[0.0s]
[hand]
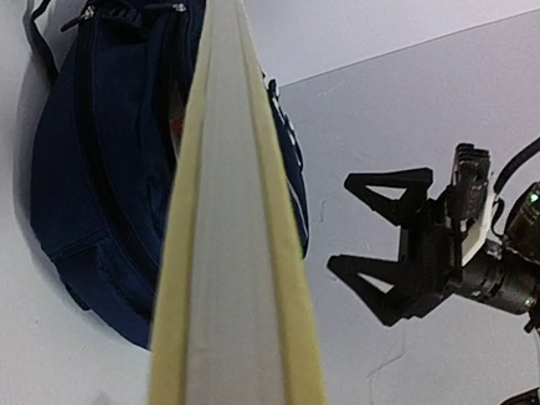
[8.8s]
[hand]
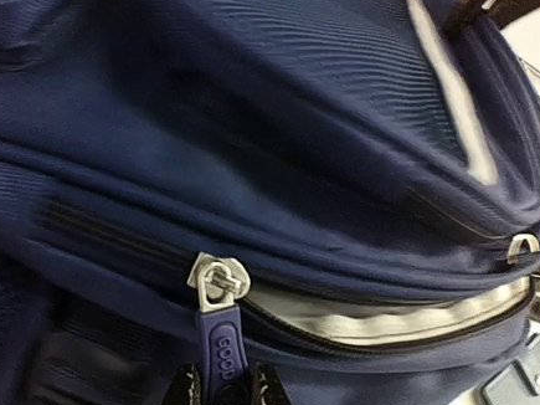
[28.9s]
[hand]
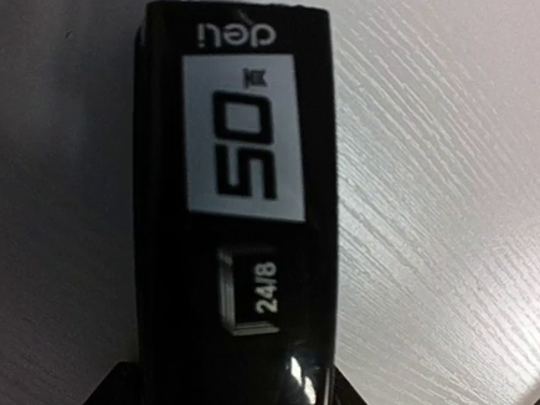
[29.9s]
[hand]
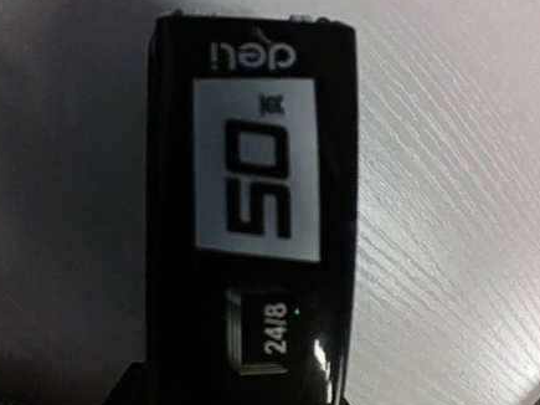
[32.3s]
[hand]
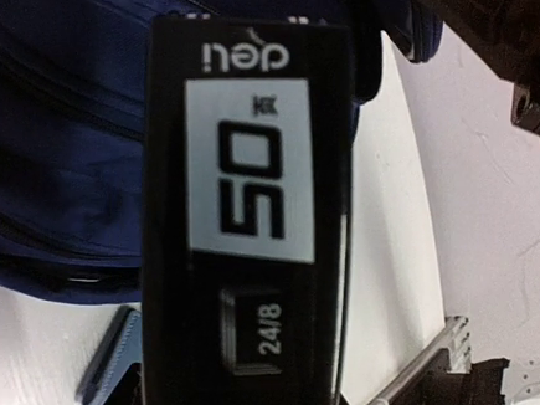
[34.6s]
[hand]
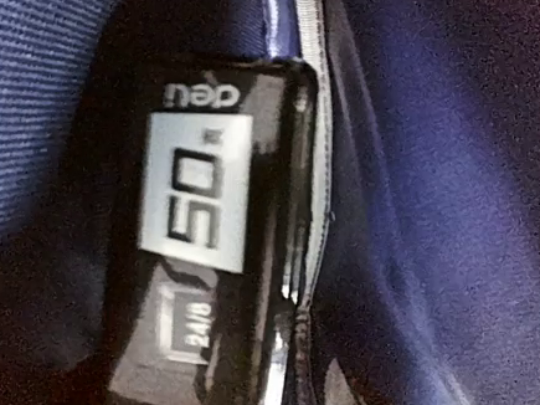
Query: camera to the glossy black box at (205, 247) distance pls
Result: In camera coordinates, the glossy black box at (205, 247) has a depth of 6.9 cm.
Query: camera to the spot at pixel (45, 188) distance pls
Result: In camera coordinates, the spot at pixel (45, 188) has a depth of 6.3 cm.
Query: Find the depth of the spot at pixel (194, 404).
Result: The camera is separated from the spot at pixel (194, 404) by 7.0 cm.
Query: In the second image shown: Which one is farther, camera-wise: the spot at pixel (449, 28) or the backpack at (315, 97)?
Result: Between the backpack at (315, 97) and the spot at pixel (449, 28), the one that lies farther from the camera is the spot at pixel (449, 28).
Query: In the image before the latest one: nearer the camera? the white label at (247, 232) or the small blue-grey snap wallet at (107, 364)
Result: Of the white label at (247, 232) and the small blue-grey snap wallet at (107, 364), the one in front from the camera's view is the white label.
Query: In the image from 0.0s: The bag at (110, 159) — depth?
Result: The depth of the bag at (110, 159) is 28.4 cm.
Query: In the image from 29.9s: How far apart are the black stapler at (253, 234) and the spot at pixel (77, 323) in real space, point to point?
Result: Between the black stapler at (253, 234) and the spot at pixel (77, 323), the distance is 7.3 cm.
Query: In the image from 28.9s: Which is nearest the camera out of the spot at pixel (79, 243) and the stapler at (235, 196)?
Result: In the comparison between the spot at pixel (79, 243) and the stapler at (235, 196), the closer to the camera is the stapler at (235, 196).
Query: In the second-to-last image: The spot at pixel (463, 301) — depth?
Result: The spot at pixel (463, 301) has a depth from the camera of 68.7 cm.
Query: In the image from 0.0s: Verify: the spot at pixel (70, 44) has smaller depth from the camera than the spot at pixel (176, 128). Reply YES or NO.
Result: NO
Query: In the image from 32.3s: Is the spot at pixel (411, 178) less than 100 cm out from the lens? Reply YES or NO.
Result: YES
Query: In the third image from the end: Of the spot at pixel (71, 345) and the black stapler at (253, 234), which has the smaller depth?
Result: Of the spot at pixel (71, 345) and the black stapler at (253, 234), the camera is closer to the black stapler at (253, 234).
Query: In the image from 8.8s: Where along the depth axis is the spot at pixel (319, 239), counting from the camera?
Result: The distance from the camera to the spot at pixel (319, 239) is 10.1 cm.
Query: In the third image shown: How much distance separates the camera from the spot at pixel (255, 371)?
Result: The spot at pixel (255, 371) appears at a camera distance of 6.7 cm.
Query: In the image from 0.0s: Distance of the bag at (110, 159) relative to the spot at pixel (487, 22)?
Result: The estimated distance from the bag at (110, 159) to the spot at pixel (487, 22) is 90.1 cm.
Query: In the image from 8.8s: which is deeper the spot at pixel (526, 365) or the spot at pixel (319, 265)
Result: Between the spot at pixel (526, 365) and the spot at pixel (319, 265), the one lying at greater depth is the spot at pixel (526, 365).
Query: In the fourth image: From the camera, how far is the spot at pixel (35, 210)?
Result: The photo places the spot at pixel (35, 210) at a depth of 9.6 cm.
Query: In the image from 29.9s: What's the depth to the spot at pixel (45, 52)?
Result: The depth of the spot at pixel (45, 52) is 8.7 cm.
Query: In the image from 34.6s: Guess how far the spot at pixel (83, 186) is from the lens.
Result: The camera sees the spot at pixel (83, 186) at a depth of 7.2 cm.
